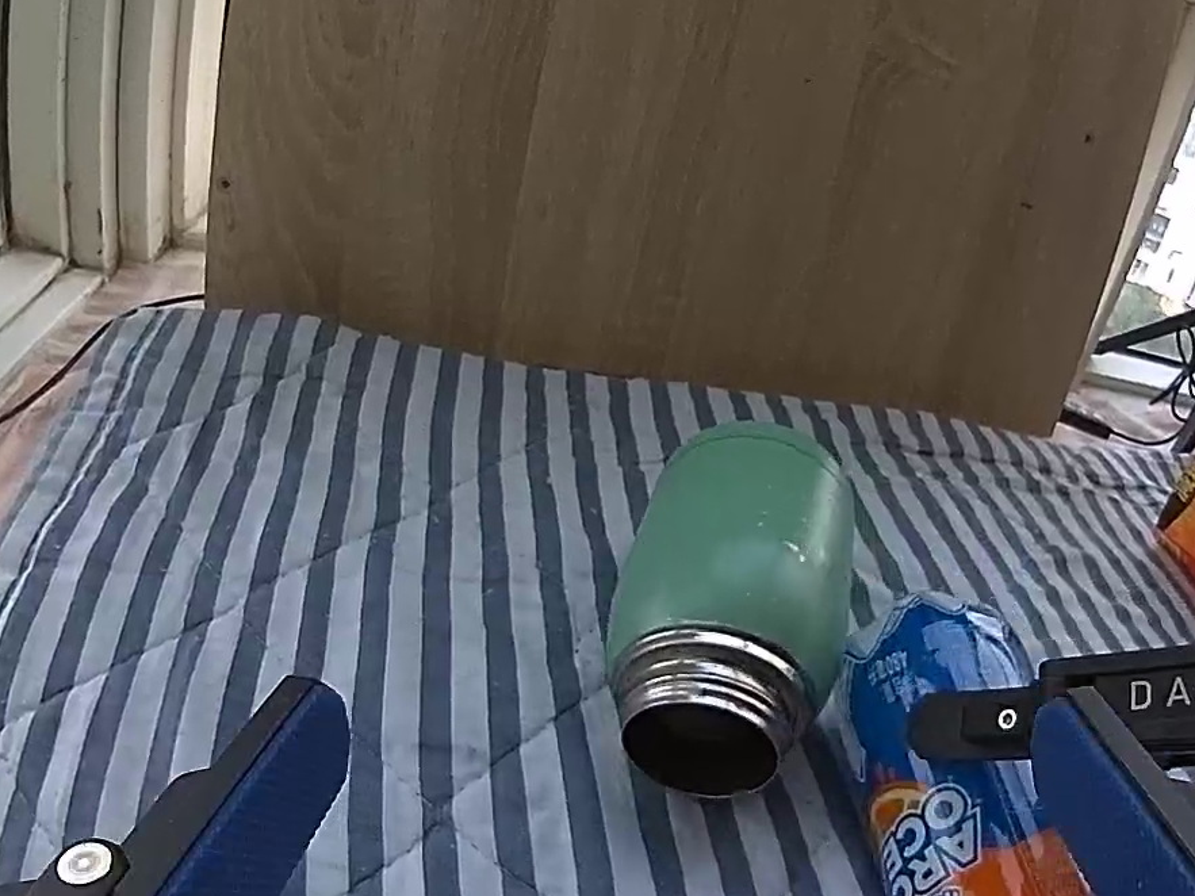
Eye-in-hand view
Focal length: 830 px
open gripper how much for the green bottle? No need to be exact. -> around 0.07 m
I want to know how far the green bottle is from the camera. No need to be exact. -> around 0.22 m
